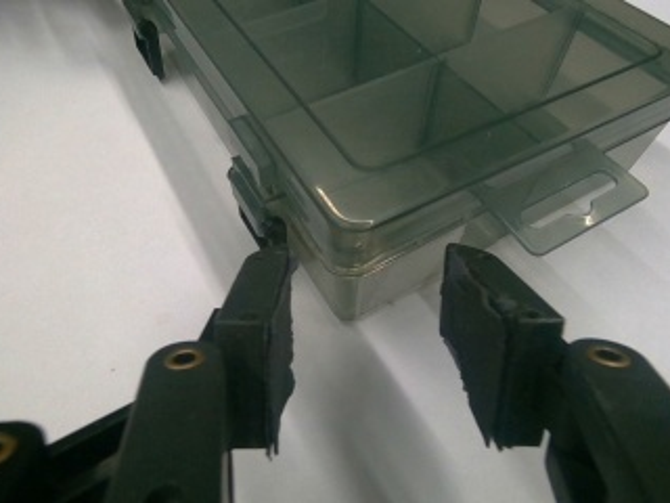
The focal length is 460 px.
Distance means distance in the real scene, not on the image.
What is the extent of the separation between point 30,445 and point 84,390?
8.0 centimetres

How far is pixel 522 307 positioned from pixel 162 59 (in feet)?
0.61

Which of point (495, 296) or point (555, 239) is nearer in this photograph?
point (495, 296)

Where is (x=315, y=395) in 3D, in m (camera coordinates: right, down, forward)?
(-0.006, 0.039, 0.125)

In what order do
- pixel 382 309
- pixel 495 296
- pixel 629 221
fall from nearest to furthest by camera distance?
pixel 495 296 → pixel 382 309 → pixel 629 221

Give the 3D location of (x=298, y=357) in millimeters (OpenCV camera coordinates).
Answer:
(-11, 30, 131)

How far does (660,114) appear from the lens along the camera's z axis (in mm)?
134

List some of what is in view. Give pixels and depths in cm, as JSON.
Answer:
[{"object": "box", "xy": [430, 95], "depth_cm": 12.8}]

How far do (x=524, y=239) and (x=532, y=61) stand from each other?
6.6cm

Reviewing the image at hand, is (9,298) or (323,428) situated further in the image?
(9,298)

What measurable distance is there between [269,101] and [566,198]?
8.2cm

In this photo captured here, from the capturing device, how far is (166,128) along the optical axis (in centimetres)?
18.6

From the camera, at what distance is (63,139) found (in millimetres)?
182

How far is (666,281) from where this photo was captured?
14.6 cm

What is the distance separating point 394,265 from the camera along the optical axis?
0.376ft

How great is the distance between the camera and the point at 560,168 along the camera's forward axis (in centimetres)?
12.2

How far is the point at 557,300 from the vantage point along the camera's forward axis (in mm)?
142

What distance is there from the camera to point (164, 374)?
62 millimetres
